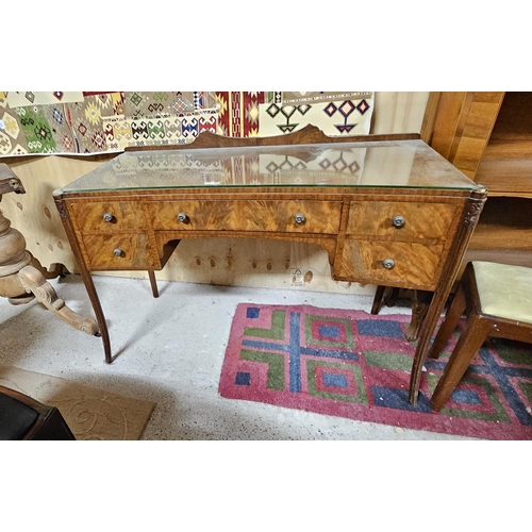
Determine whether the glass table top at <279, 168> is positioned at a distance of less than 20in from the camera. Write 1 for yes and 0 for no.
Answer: 0
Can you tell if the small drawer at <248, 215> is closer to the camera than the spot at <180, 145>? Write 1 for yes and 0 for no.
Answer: 1
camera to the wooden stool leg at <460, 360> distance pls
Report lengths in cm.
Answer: 106.0
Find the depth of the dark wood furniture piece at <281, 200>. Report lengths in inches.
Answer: 38.6
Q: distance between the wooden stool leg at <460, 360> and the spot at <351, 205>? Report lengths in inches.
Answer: 22.5
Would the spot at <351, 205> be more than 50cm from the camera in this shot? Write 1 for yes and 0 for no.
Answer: 1
